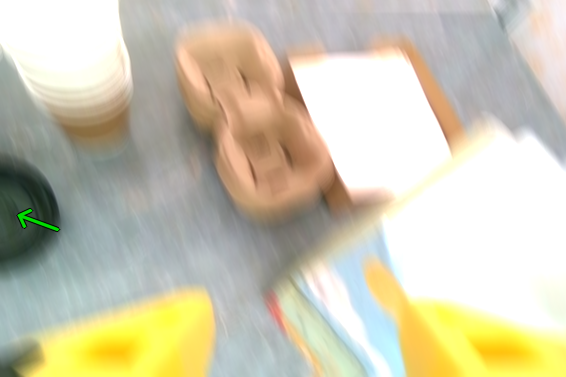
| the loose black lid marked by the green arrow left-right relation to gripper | Left |
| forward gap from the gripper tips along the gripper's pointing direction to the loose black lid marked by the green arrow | 21.2 cm |
